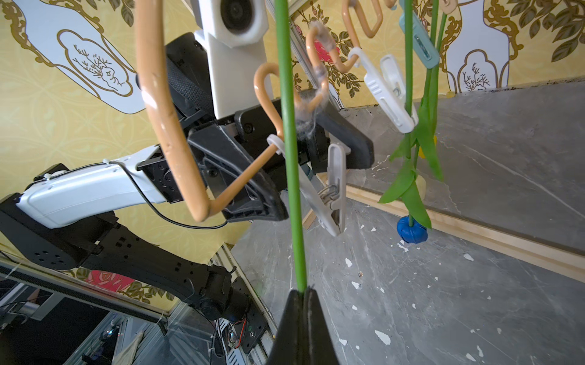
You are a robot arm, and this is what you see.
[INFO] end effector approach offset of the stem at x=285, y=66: 2 cm
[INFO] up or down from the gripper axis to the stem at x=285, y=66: up
